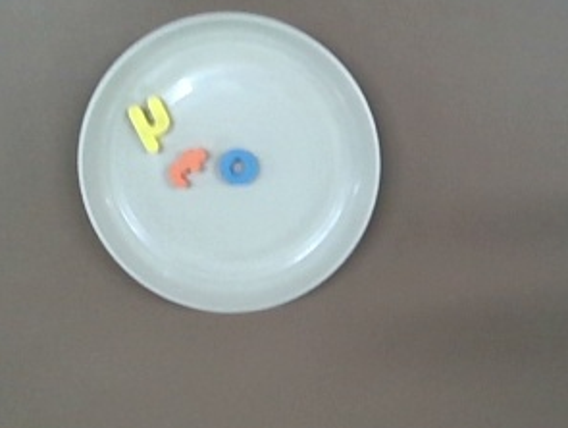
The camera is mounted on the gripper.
pixel column 25, row 209 depth value: 0.523 m
pixel column 567, row 193 depth estimate: 0.525 m
estimated 3D distance, pixel column 303, row 176 to pixel column 567, row 193: 0.190 m
